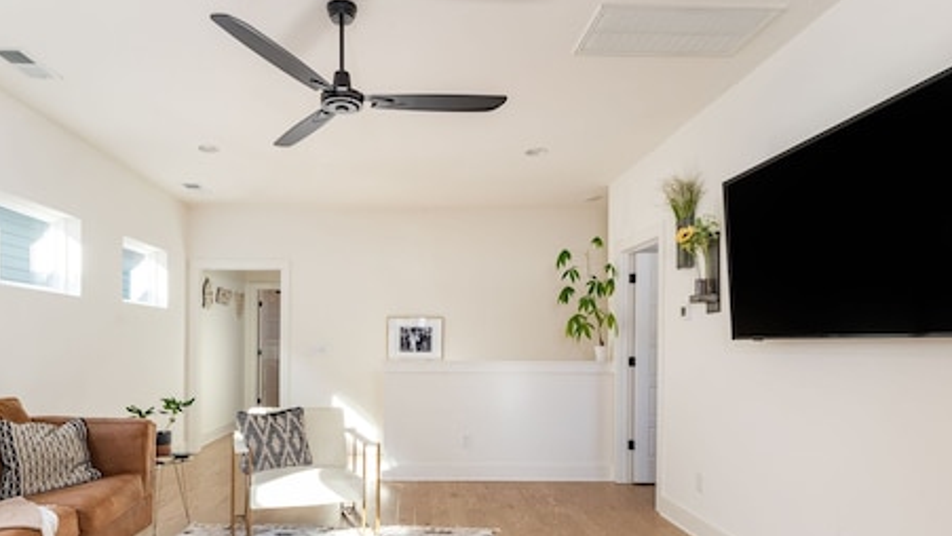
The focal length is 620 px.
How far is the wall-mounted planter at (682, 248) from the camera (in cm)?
402.3
